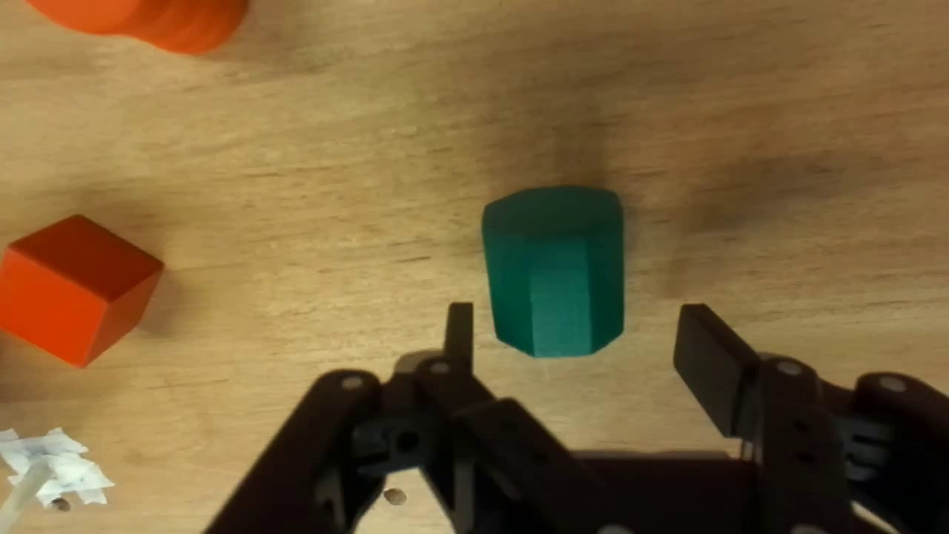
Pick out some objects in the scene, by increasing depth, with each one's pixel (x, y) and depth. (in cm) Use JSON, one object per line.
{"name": "green octagonal block", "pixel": [554, 256], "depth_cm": 13.6}
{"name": "orange plastic object", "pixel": [71, 288], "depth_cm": 16.5}
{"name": "white crumpled tape", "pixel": [70, 472], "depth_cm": 24.1}

